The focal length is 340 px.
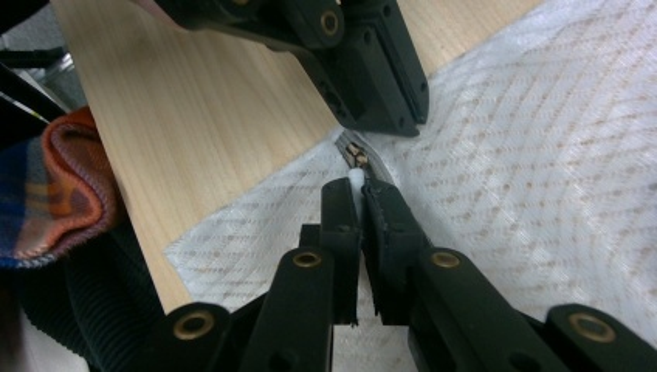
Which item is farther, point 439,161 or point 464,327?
point 439,161

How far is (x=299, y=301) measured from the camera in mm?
52

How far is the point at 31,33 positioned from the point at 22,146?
1.247m

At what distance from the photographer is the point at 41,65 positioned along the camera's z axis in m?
1.054

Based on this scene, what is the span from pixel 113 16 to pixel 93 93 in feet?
0.137

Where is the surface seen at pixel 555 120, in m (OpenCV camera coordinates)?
(0.072, -0.021, 0.106)

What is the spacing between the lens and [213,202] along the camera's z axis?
13.3cm

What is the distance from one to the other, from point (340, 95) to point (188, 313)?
0.208 ft

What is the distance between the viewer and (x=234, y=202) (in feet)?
0.415

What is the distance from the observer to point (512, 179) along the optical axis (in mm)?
105

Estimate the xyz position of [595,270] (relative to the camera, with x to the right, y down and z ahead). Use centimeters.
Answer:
(7.6, 2.4, 9.5)

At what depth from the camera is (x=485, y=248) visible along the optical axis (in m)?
0.102

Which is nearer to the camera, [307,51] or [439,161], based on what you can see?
[307,51]

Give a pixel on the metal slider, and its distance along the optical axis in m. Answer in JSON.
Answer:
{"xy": [357, 154], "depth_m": 0.117}

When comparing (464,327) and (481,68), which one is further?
(481,68)

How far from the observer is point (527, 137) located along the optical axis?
10.6 centimetres

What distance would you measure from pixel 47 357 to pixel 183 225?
3.67 inches

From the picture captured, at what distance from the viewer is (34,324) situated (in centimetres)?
15.4
